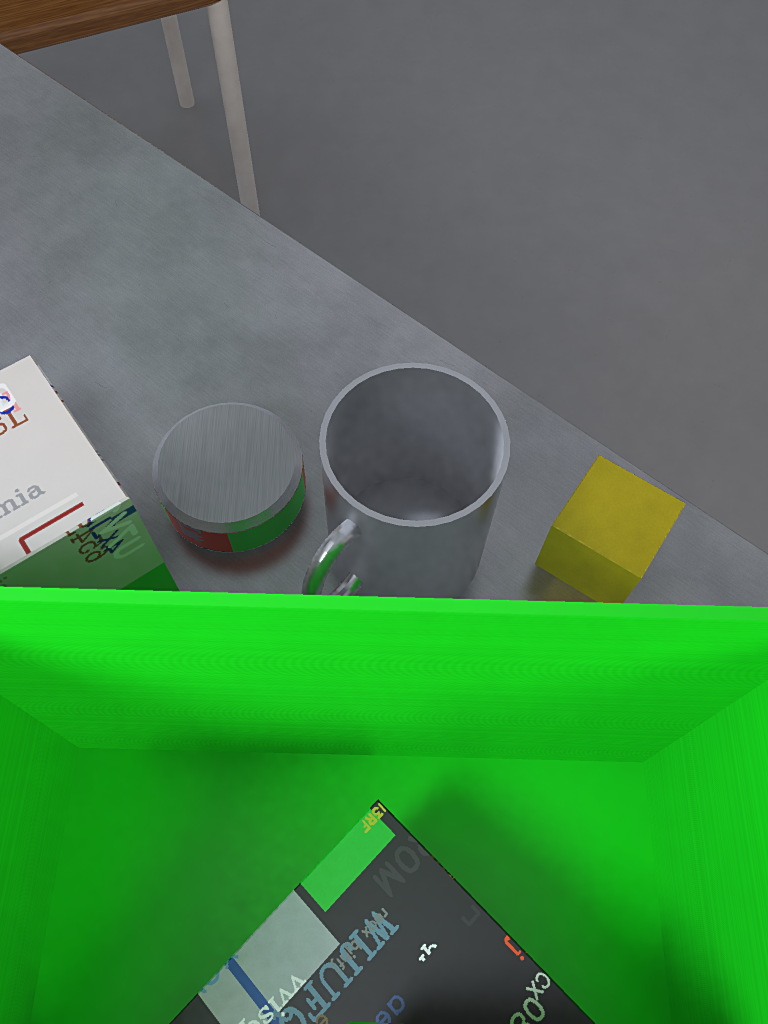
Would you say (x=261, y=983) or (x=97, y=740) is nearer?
(x=261, y=983)

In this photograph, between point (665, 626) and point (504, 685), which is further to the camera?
point (504, 685)

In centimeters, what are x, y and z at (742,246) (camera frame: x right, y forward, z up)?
(62.4, 150.0, 46.2)

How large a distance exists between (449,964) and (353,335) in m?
0.38

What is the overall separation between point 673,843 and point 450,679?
165 mm

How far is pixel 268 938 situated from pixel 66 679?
13.9 cm

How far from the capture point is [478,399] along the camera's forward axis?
1.369ft

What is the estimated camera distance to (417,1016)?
1.110 ft

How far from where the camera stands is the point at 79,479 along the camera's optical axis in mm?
304

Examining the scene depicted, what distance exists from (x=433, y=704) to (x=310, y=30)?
5.761ft

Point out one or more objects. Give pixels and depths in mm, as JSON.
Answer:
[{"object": "can", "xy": [230, 477], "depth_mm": 481}, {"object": "cube", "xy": [608, 532], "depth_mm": 450}]

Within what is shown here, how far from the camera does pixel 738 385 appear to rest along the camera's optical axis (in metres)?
1.37

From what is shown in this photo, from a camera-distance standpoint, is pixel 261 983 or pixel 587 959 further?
pixel 587 959

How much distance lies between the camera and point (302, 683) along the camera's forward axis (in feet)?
1.06

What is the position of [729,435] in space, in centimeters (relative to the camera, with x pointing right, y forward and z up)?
(53.2, 132.6, 11.8)

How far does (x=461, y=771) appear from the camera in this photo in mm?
442

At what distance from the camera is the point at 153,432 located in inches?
21.02

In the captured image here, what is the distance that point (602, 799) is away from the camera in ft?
1.43
